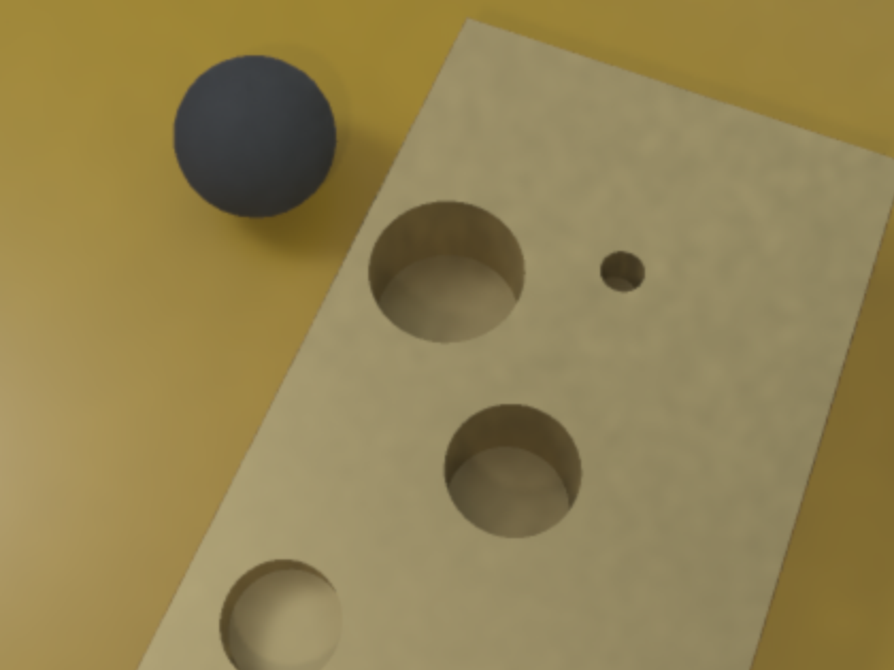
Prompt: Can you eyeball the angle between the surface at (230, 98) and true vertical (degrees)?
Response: 81 deg

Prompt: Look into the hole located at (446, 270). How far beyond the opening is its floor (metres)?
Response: 0.03 meters

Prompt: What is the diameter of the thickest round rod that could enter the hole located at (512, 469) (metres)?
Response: 0.03 meters

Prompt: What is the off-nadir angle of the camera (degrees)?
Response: 22 deg

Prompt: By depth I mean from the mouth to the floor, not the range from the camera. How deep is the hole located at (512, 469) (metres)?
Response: 0.03 meters

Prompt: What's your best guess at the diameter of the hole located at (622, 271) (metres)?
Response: 0.01 meters

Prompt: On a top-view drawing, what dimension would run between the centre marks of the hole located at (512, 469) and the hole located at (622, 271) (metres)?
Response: 0.05 meters

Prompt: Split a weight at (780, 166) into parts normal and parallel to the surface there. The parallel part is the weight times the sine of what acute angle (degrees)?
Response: 0 deg

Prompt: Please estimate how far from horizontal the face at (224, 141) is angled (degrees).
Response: 36 deg

